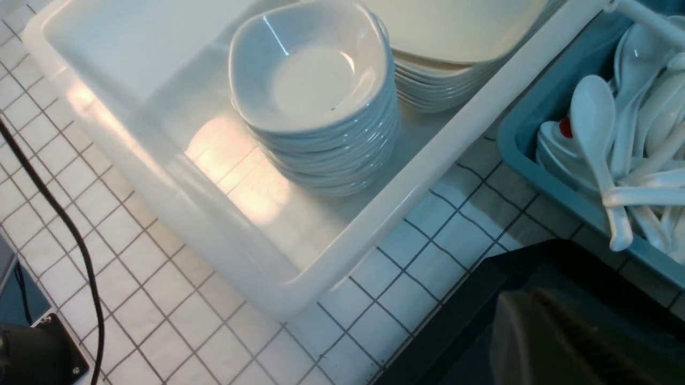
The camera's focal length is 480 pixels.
<question>How far away does the point at (x=648, y=123) sit from the point where this was shot, in inches? Just the number.</question>
<answer>16.0</answer>
<question>How far away does the point at (x=82, y=170) sit from the point where this was shot, in inches? Just the number.</question>
<answer>22.7</answer>
<question>How far away does the point at (x=544, y=78) sit from the point where this was shot, in inches? Just the number.</question>
<answer>16.1</answer>
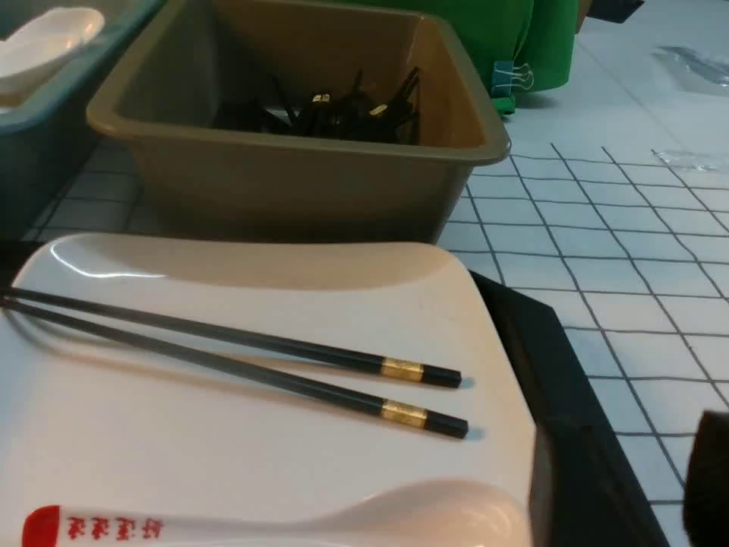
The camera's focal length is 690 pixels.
<question>How far away does the point at (x=621, y=336) sit from the point where this was shot, in inches? Just the number.</question>
<answer>15.5</answer>
<question>How far away does the point at (x=147, y=38) sit from the point where this was shot, in inches? Just the number.</question>
<answer>18.2</answer>
<question>How far away does the point at (x=663, y=113) sit from the point where this was shot, in inches? Just the number.</question>
<answer>28.0</answer>
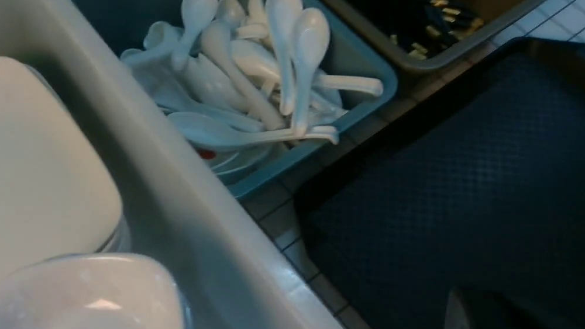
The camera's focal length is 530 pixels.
<question>How far away does the point at (x=55, y=192) sit from the point where this was shot, in inches? Just the number.</question>
<answer>17.0</answer>
<question>How far away does the point at (x=487, y=162) sit from the point where this was shot, in inches? Just the number.</question>
<answer>22.2</answer>
<question>How far away does the point at (x=88, y=326) sit from the point where this was shot, in inches? Just the number.</question>
<answer>12.8</answer>
